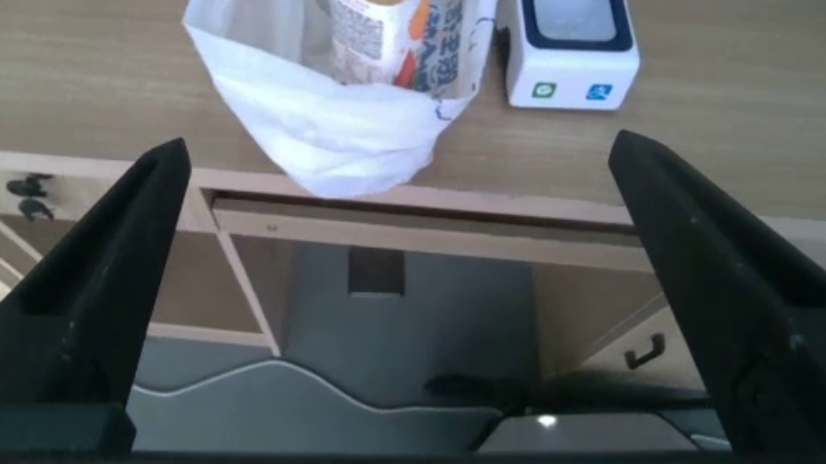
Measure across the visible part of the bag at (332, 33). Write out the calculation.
Actual span ≈ 21.8 cm
Opposite edges: (189, 33), (491, 33)
Span in pixels = 491 - 189 = 302 px
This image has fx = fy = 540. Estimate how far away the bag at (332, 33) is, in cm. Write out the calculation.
Depth = focal length * actual span / span in pixels = 540 * 21.8 / 302 = 39.0 cm
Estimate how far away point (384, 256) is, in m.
1.159
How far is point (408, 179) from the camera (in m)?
0.412
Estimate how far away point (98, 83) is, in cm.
47.6
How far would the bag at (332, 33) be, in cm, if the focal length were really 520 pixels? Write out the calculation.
Depth = focal length * actual span / span in pixels = 520 * 21.8 / 302 = 37.5 cm
